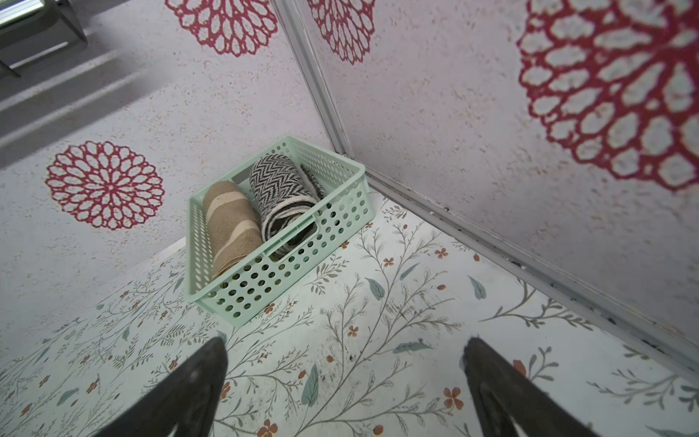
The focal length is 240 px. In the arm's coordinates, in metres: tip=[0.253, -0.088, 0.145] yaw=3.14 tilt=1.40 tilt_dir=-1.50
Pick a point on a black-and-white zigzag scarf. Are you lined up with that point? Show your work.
Black-and-white zigzag scarf: pixel (279, 189)
Going straight down, the gripper lands: below the image
Gap right in the image ≈ -0.142 m
Gap up in the image ≈ 0.286 m
Image right, in the arm's axes = (cos(yaw), sin(yaw)) = (cos(3.14), sin(3.14)) = (-1.000, 0.002)
Image up, in the arm's axes = (-sin(yaw), cos(yaw)) = (-0.002, -1.000)
Move = gap right × image right + gap up × image up = -0.142 × (-1.000, 0.002) + 0.286 × (-0.002, -1.000) = (0.141, -0.286) m
Target = tip + move = (0.253, -0.088) + (0.141, -0.286) = (0.394, -0.374) m
Length of the move = √(0.141² + (-0.286)²) = 0.319 m
Lined up (within 0.02 m)? 0.319 ≥ 0.02, so no
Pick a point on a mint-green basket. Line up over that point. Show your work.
Mint-green basket: pixel (264, 282)
Going straight down, the gripper lands: below the image
Gap right in the image ≈ -0.155 m
Gap up in the image ≈ 0.150 m
Image right, in the arm's axes = (cos(yaw), sin(yaw)) = (cos(3.14), sin(3.14)) = (-1.000, 0.002)
Image up, in the arm's axes = (-sin(yaw), cos(yaw)) = (-0.002, -1.000)
Move = gap right × image right + gap up × image up = -0.155 × (-1.000, 0.002) + 0.150 × (-0.002, -1.000) = (0.155, -0.150) m
Target = tip + move = (0.253, -0.088) + (0.155, -0.150) = (0.408, -0.238) m
Length of the move = √(0.155² + (-0.150)²) = 0.216 m
Lined up before the move (within 0.02 m)? 0.216 ≥ 0.02, so no
